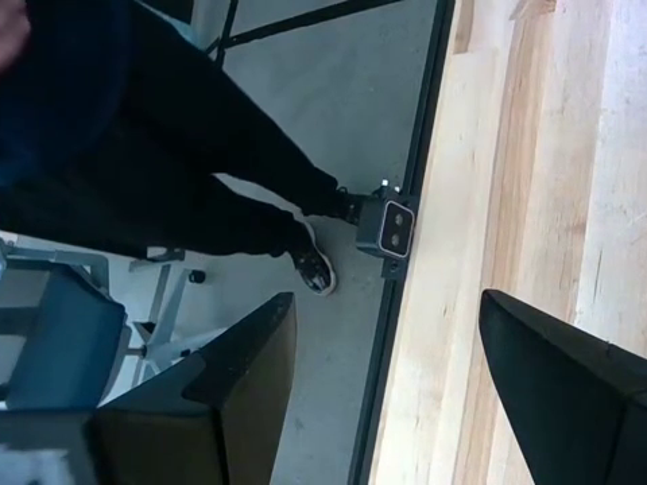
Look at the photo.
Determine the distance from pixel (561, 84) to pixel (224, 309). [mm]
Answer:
Pixel (561, 84) and pixel (224, 309) sit about 1349 mm from each other.
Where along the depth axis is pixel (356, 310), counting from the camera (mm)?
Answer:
The depth of pixel (356, 310) is 1187 mm.
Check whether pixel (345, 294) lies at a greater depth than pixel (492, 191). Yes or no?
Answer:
Yes.
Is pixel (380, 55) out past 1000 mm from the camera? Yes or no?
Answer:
Yes.
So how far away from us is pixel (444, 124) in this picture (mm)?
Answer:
Pixel (444, 124) has a depth from the camera of 395 mm.
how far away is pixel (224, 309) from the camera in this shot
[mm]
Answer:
Relative to the camera, pixel (224, 309) sits at a depth of 1526 mm.
